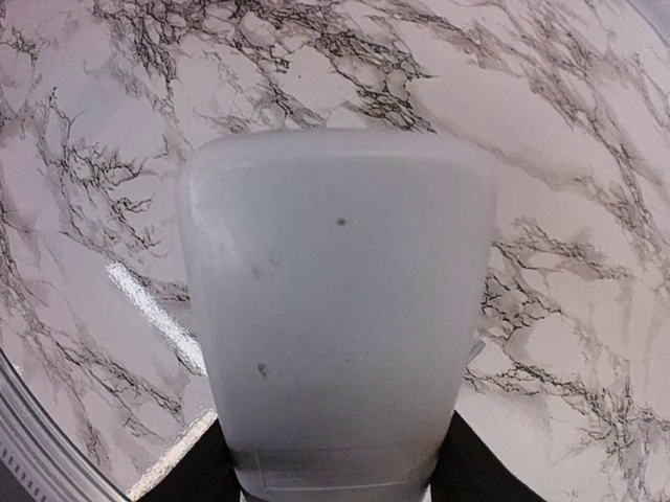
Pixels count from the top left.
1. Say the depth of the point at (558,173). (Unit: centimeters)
23 cm
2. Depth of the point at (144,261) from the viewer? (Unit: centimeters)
24 cm
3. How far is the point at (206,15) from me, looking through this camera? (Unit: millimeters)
243 mm
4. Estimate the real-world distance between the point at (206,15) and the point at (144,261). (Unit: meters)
0.20 m
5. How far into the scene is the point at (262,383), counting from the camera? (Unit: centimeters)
6 cm
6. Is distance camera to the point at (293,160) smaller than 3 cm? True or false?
false
